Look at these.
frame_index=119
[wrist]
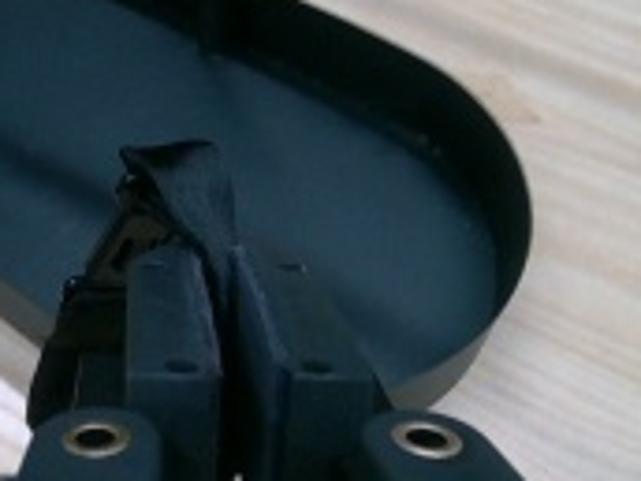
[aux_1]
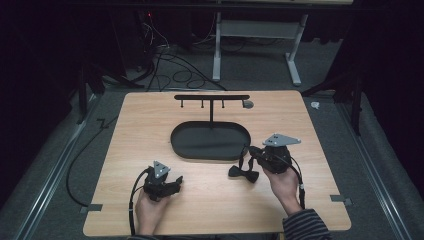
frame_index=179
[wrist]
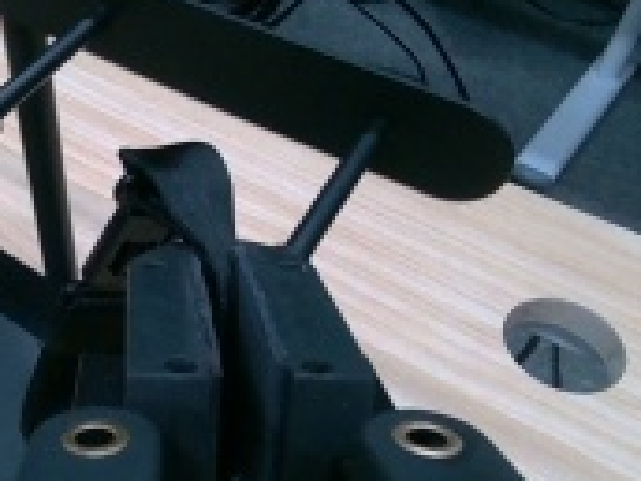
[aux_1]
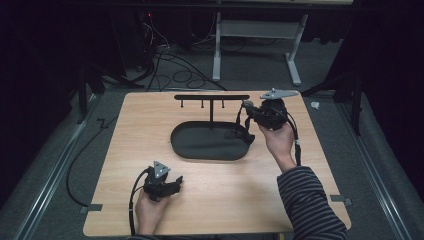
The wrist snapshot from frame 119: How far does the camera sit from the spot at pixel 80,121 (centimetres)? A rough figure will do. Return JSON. {"result_cm": 29}
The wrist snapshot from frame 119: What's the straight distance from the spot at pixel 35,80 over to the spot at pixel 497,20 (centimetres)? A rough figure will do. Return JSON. {"result_cm": 19}
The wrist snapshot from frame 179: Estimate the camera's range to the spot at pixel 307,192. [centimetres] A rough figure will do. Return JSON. {"result_cm": 41}
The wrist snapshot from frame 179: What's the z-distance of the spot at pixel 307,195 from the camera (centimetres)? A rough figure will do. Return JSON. {"result_cm": 41}
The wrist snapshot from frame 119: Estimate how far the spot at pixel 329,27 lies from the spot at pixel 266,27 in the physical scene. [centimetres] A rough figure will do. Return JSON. {"result_cm": 3}
